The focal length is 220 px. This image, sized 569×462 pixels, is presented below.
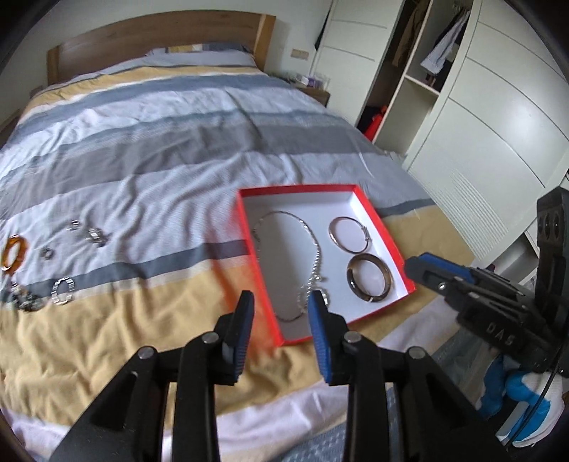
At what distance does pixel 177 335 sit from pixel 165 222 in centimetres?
15.6

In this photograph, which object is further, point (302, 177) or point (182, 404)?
point (302, 177)

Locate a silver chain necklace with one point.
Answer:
[316, 261]

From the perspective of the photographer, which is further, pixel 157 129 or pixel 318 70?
pixel 318 70

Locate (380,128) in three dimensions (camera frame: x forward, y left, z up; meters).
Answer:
(1.263, -0.680, 0.765)

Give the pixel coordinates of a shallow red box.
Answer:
[249,227]

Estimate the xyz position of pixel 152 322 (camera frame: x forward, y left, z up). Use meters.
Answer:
(0.192, 0.139, -0.090)

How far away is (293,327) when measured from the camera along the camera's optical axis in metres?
0.235

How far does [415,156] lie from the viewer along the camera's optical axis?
40.65 inches

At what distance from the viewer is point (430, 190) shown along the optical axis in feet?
3.281

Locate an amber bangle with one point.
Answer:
(14, 254)

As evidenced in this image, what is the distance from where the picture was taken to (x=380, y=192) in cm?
41.8

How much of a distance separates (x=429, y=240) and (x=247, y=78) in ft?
3.592

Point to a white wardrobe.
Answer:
(480, 117)

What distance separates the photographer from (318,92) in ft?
4.792

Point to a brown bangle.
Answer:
(370, 283)

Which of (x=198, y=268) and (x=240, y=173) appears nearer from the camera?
(x=198, y=268)

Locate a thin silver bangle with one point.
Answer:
[350, 235]

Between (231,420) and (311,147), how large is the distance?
1.688 feet

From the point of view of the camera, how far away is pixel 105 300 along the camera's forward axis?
0.613 ft

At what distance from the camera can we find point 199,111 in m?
0.510

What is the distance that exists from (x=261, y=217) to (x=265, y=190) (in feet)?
0.131

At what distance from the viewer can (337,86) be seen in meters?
1.398
